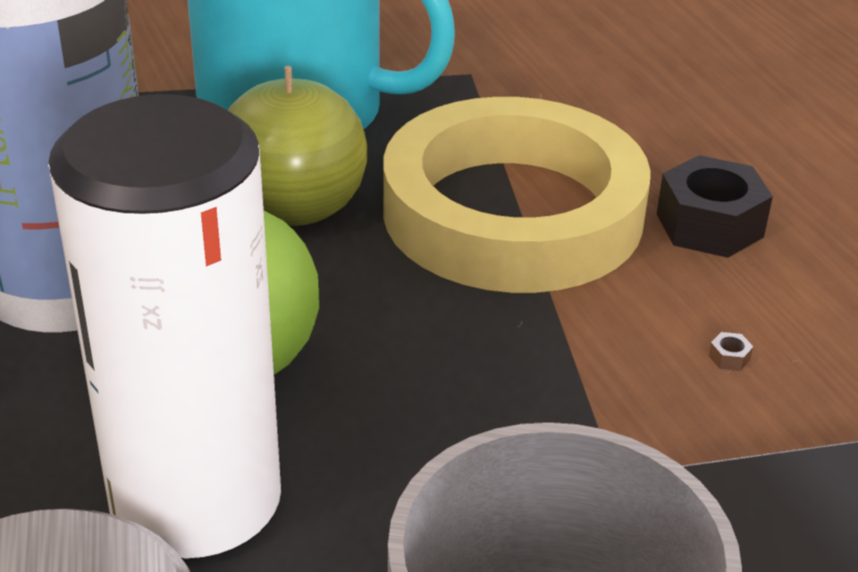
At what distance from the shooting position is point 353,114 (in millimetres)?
530

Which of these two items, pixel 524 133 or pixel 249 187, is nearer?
pixel 249 187

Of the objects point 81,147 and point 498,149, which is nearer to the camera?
point 81,147

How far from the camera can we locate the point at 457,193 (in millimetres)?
567

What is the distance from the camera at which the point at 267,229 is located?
446 mm

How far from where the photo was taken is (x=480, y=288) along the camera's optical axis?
0.516 m

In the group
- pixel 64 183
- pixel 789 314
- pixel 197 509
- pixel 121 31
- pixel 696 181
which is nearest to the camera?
pixel 64 183

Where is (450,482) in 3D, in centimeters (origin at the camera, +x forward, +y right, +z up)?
(29.4, 0.5, -4.3)

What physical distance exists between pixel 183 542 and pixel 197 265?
0.330 feet

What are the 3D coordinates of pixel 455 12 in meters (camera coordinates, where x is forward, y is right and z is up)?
(0.700, 0.014, 0.141)

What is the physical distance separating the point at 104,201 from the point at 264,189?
0.190 metres

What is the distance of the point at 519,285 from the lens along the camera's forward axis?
1.681ft

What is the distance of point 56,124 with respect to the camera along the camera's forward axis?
44.0 centimetres

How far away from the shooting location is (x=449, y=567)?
0.312 metres

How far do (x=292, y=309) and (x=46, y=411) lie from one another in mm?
93

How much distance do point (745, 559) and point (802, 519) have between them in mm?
26

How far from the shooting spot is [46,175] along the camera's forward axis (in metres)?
0.449
